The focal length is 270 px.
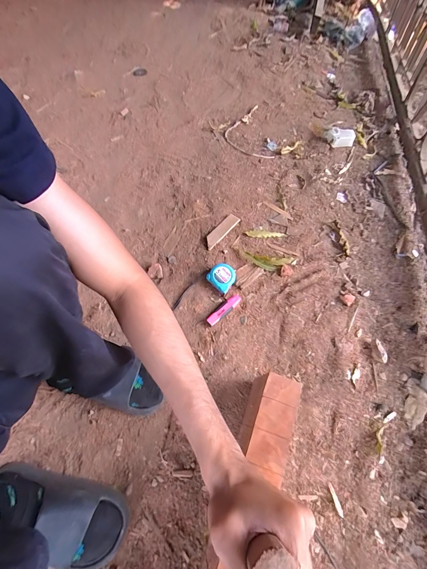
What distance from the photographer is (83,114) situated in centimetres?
114.3

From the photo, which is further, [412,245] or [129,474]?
[412,245]

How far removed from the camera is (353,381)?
57.9 centimetres

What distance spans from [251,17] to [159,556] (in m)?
2.28

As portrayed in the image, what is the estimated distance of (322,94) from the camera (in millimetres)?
1172

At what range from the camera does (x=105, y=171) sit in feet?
3.05

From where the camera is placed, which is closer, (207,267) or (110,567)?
(110,567)

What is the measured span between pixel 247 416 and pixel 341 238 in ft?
1.80

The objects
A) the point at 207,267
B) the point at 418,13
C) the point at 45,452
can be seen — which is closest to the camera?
the point at 45,452

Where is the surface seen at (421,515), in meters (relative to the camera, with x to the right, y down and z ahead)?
(0.367, 0.408, 0.476)

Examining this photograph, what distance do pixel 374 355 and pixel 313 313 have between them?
6.21 inches

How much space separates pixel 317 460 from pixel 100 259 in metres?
0.53

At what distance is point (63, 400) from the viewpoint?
0.57 metres

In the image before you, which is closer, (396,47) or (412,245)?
(412,245)

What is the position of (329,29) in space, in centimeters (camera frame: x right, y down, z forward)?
(64.4, -142.0, 150.2)

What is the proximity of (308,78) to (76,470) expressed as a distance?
166.0 centimetres

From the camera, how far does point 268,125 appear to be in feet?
3.43

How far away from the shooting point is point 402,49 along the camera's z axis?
1.17m

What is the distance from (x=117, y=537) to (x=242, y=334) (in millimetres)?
413

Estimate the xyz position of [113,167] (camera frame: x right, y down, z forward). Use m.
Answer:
(-0.351, -0.410, 0.942)

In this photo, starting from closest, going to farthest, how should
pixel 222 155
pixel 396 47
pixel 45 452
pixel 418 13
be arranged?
1. pixel 45 452
2. pixel 222 155
3. pixel 418 13
4. pixel 396 47

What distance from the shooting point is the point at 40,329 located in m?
0.24

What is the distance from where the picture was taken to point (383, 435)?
530 millimetres
